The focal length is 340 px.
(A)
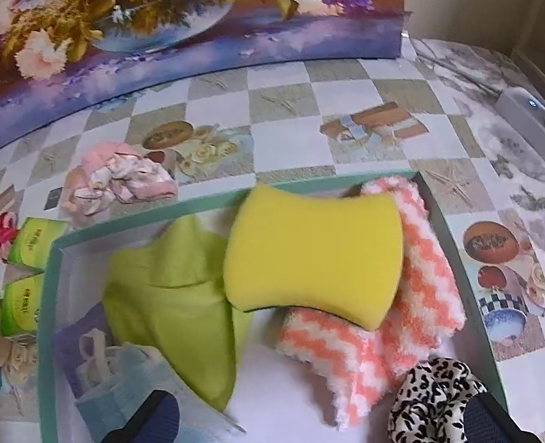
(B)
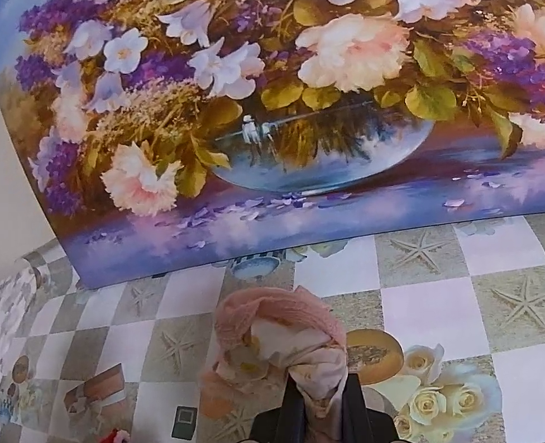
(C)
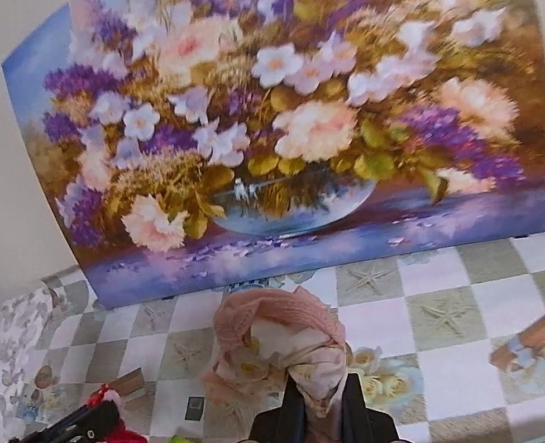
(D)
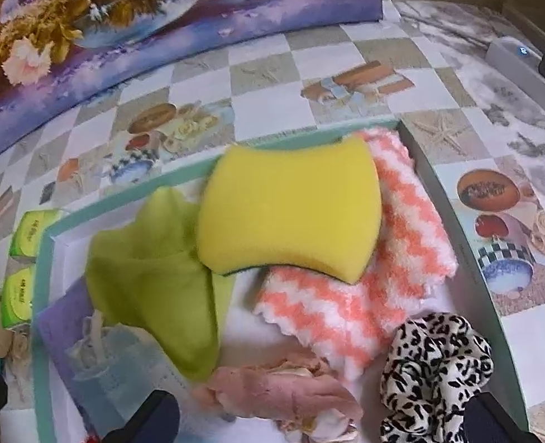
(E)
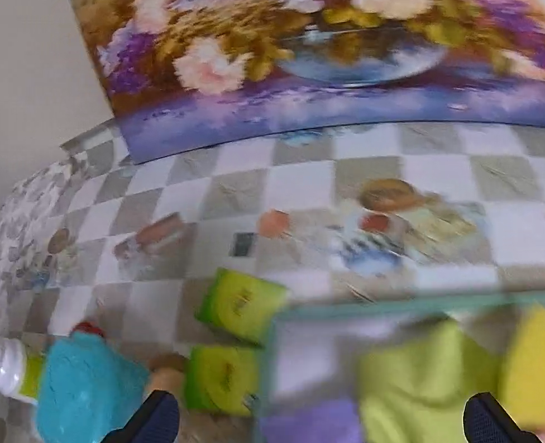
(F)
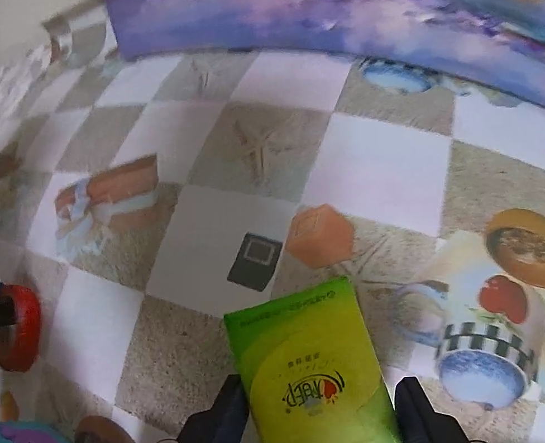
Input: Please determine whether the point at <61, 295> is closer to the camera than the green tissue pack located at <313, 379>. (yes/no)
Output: no
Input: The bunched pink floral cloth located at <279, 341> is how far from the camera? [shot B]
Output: Around 0.109 m.
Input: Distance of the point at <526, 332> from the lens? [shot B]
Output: Somewhere near 0.165 m.
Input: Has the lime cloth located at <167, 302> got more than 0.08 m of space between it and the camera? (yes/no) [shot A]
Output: yes
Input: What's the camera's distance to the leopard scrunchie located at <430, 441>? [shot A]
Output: About 0.137 m.
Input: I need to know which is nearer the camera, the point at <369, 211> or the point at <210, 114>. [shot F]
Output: The closer one is the point at <369, 211>.
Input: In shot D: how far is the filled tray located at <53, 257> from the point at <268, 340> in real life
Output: ~0.195 m
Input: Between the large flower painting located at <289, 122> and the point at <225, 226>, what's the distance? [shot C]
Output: Roughly 0.130 m in a straight line.
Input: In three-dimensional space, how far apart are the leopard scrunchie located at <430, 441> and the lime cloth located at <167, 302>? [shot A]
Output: It comes to 0.168 m.
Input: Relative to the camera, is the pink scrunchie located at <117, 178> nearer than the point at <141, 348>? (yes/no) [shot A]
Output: no
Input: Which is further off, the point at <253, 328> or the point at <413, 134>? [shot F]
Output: The point at <413, 134> is further.
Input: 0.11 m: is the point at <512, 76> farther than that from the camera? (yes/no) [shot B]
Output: yes
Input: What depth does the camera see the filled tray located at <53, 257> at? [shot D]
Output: Depth: 0.245 m.
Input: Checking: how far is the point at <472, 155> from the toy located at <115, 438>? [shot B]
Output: Just about 0.340 m.
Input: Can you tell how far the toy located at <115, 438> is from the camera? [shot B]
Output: I'd say 0.197 m.
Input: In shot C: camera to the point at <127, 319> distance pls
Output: I'd estimate 0.425 m.
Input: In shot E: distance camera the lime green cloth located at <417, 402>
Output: 0.158 m from the camera.
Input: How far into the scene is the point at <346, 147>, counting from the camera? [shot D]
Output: Its depth is about 0.177 m.
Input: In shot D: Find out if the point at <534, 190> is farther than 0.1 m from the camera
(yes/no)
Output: yes
